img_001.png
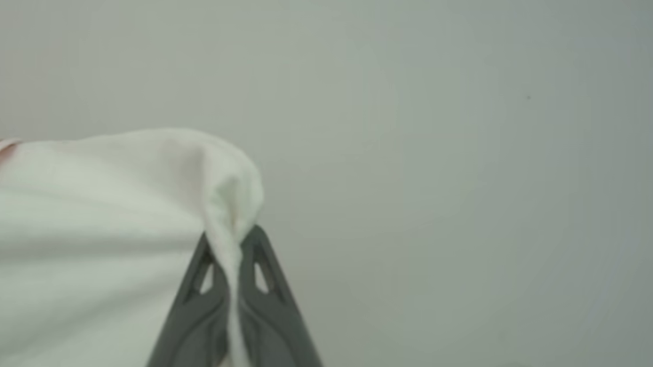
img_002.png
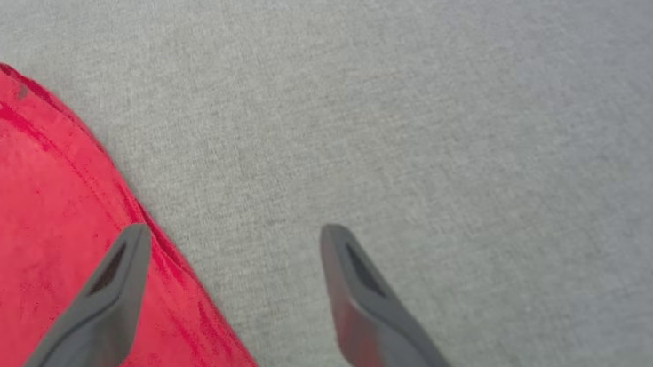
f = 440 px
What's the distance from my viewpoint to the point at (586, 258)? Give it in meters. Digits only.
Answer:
0.184
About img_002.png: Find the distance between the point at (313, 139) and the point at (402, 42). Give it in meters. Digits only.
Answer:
0.079
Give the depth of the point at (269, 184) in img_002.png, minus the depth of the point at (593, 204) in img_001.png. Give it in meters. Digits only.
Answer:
-0.190
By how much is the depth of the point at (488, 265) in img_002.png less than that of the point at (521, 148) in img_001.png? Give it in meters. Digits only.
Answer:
0.170
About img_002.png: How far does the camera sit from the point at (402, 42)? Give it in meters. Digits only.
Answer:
0.247
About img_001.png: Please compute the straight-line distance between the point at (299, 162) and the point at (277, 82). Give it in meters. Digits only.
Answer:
0.057
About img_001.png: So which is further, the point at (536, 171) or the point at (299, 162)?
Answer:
point at (536, 171)
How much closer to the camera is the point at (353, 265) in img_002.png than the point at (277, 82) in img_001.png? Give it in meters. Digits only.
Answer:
0.187
